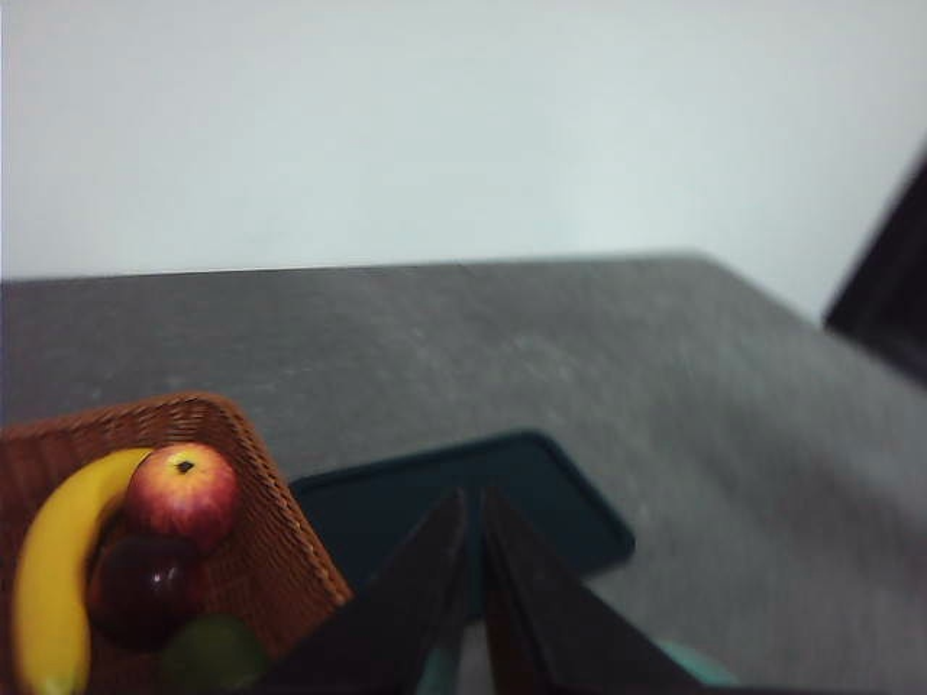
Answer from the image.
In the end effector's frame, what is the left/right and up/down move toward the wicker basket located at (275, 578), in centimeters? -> left by 13.7, down by 23.5
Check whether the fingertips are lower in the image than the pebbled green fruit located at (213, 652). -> no
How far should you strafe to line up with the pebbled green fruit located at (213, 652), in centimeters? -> left by 13.8
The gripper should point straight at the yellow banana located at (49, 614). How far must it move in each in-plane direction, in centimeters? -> left by 23.9, down by 19.8
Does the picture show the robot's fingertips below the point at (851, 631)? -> no
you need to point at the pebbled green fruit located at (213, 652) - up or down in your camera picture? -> down
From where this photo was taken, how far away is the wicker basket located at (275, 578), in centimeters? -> 45.2
